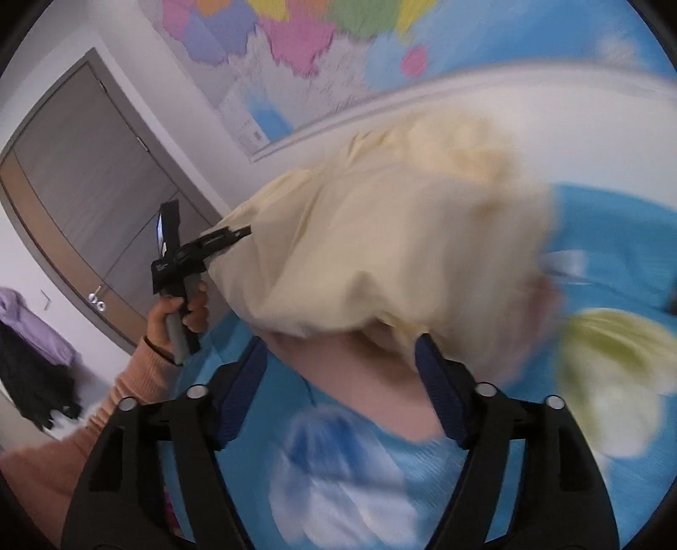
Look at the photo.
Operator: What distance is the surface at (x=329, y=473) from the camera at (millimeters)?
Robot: 153 millimeters
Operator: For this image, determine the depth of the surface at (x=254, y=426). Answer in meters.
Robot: 0.219 meters
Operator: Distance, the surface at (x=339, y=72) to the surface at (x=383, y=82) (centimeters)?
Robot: 5.4 centimeters
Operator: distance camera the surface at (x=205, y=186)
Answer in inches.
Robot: 39.4 inches
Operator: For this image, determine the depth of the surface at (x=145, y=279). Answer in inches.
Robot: 41.0 inches
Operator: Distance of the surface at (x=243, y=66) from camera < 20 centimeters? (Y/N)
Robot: N
